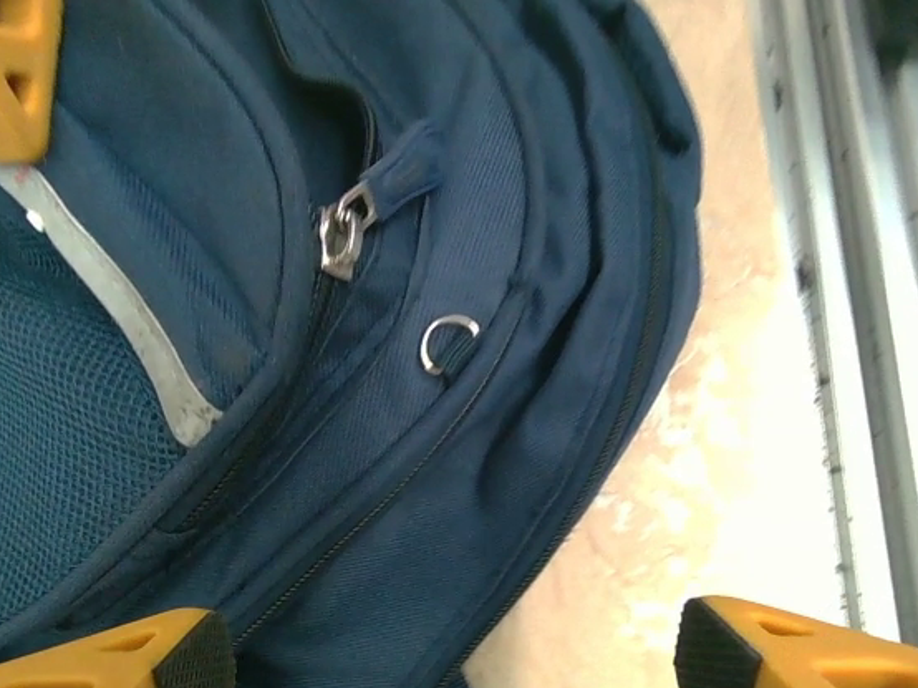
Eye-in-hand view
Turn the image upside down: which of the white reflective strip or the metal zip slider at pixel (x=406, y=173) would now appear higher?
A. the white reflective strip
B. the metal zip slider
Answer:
A.
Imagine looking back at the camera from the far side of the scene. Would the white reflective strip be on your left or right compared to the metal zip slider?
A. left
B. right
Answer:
B.
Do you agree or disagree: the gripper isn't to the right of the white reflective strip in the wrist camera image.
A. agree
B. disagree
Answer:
B.
